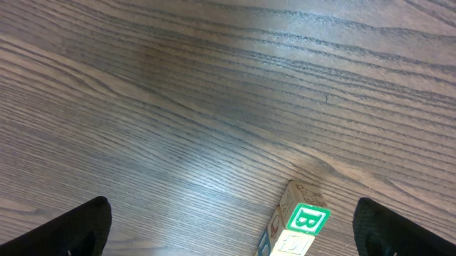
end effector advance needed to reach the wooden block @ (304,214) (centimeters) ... 6.7
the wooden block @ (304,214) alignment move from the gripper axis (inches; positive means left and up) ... (-2.5, -2.9)
